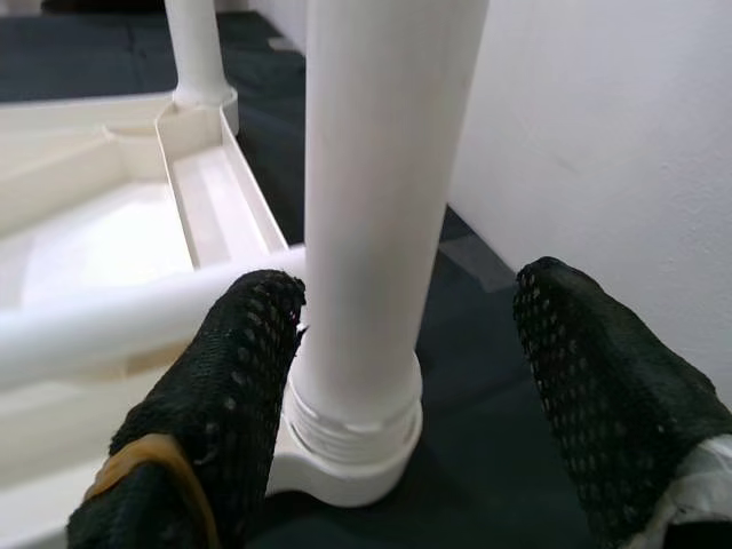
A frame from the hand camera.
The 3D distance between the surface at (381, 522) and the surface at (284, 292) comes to 150 mm.
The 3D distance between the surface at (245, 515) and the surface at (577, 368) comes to 54 mm.
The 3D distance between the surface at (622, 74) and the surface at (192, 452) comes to 268 mm.
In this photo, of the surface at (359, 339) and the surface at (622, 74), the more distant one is the surface at (622, 74).
